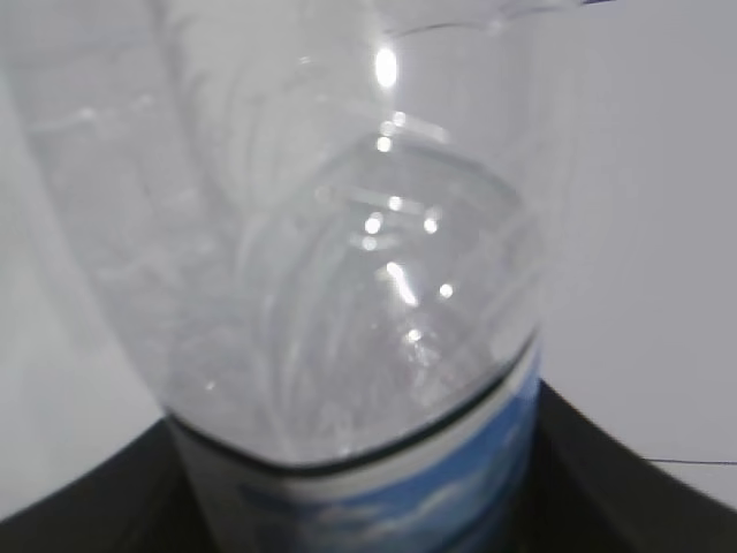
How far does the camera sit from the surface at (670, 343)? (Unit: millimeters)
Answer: I'd say 302 mm.
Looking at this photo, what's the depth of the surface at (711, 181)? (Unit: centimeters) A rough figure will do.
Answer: Around 28 cm.
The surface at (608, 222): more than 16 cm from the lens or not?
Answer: yes
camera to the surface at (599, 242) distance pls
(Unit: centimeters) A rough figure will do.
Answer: It's roughly 30 cm from the lens.
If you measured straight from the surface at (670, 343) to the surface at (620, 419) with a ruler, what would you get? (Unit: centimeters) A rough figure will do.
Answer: Close to 5 cm.
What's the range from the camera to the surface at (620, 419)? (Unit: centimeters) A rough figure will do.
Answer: About 32 cm.
